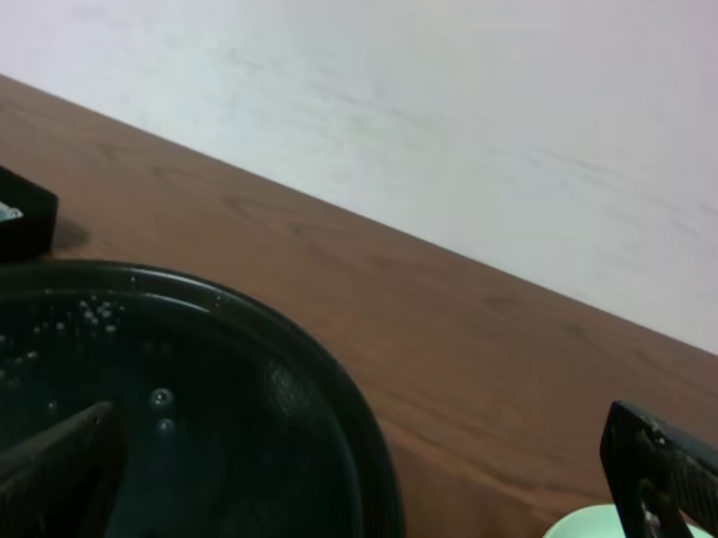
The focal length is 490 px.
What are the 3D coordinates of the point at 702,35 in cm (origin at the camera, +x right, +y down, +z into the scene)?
(33.2, -22.7, 46.7)

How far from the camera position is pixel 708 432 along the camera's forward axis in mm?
434

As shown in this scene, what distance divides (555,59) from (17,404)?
0.56 metres

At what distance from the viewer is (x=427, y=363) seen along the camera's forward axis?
41.9 cm

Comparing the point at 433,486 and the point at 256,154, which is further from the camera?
the point at 256,154

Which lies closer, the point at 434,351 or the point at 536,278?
the point at 434,351

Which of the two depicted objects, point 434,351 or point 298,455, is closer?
point 298,455

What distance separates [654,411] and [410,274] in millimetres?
267

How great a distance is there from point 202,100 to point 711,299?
68.6cm

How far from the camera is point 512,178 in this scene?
575 millimetres

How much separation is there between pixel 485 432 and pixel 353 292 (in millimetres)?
188

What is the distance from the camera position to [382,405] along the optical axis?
1.184 feet

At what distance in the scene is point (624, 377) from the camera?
0.48m

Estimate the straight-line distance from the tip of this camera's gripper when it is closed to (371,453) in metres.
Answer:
0.22

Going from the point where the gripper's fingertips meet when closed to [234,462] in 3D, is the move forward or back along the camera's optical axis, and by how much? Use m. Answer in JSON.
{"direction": "forward", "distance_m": 0.185}

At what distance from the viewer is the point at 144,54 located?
68.2 centimetres

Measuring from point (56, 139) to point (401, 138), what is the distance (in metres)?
0.44

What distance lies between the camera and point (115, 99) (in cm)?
72.5

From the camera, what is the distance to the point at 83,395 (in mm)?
292

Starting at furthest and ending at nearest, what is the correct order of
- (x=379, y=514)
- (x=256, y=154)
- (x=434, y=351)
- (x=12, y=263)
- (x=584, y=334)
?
(x=256, y=154), (x=584, y=334), (x=434, y=351), (x=12, y=263), (x=379, y=514)

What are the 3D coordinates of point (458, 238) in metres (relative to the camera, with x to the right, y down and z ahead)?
(0.127, -0.039, 0.623)

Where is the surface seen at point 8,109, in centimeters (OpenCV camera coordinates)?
(-48.9, -22.2, 66.6)

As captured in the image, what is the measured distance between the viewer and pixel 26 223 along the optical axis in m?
0.38

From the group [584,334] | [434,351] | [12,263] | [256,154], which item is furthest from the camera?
[256,154]

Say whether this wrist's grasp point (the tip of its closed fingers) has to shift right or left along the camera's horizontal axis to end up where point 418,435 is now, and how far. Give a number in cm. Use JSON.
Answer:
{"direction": "right", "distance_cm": 4.3}

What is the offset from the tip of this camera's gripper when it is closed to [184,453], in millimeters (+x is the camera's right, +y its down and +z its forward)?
(-99, 72, 182)
